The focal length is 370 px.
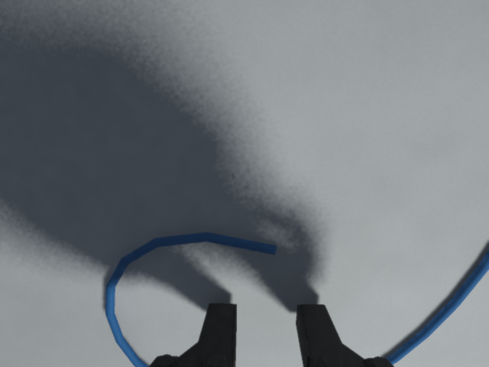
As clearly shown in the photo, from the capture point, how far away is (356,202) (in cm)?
12.6

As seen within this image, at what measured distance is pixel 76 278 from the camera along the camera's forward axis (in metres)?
0.138

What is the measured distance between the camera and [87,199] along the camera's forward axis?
125 millimetres

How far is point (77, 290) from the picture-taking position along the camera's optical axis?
0.141 m

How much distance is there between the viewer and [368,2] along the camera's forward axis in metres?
0.101

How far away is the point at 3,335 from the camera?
0.150m

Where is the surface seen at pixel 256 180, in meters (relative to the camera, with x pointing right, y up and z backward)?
(0.004, 0.001, -0.122)

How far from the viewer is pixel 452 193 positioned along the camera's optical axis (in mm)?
124

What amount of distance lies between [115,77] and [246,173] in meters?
0.050

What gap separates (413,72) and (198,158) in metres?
0.071

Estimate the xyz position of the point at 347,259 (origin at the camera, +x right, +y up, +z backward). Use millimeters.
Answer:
(38, -28, -135)

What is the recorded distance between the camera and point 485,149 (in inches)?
4.65

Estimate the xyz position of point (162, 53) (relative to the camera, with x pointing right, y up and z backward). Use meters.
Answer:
(-0.024, 0.038, -0.107)

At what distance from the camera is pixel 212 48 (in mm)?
106
